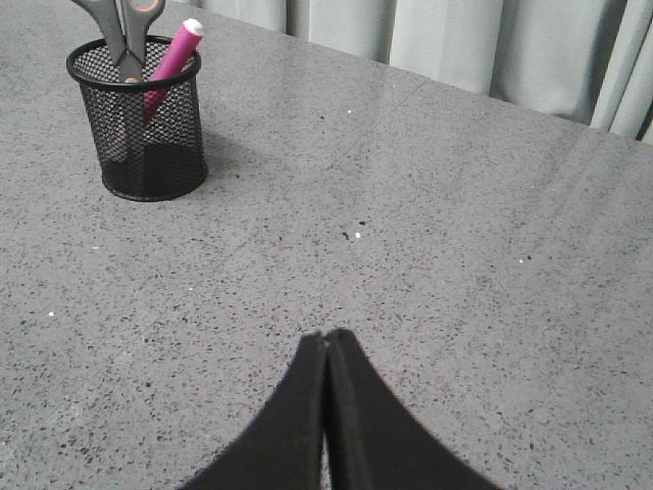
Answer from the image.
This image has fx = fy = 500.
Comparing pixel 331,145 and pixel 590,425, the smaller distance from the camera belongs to pixel 590,425.
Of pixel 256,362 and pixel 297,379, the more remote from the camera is pixel 256,362.
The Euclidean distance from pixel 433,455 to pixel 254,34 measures 68.5 centimetres.
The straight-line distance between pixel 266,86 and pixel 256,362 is 36.4 centimetres.
